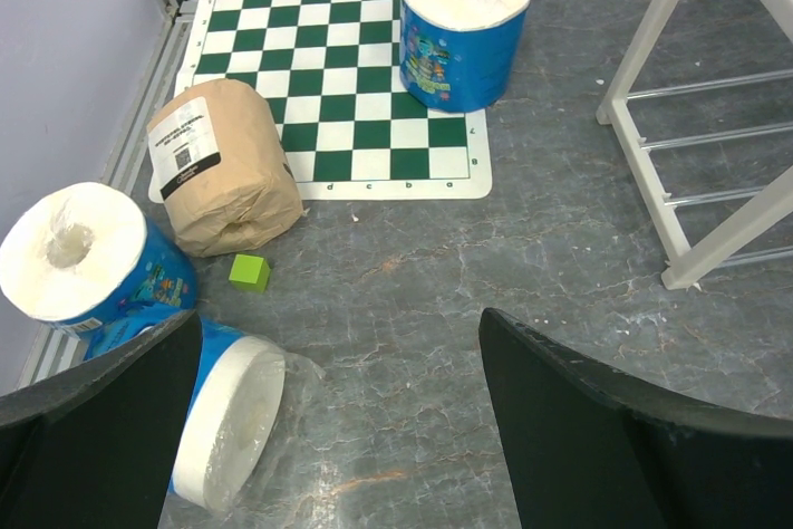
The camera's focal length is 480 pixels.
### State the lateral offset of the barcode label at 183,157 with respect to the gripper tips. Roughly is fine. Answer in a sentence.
The off-center distance of the barcode label at 183,157 from the gripper centerline is 5 in to the left.

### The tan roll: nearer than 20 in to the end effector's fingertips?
Yes

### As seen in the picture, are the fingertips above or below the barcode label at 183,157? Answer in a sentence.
The fingertips appear below the barcode label at 183,157 in the picture.

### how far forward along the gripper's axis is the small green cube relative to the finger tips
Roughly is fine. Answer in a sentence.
The fingertips would come level with the small green cube after a forward move of 7 in.

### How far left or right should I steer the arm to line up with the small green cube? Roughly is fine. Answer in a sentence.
The left-right offset of the small green cube with respect to the end effector is 3 in to the left.

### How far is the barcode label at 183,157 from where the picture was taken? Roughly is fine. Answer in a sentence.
The distance from the camera to the barcode label at 183,157 is 15 in.

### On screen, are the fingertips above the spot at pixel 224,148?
No.

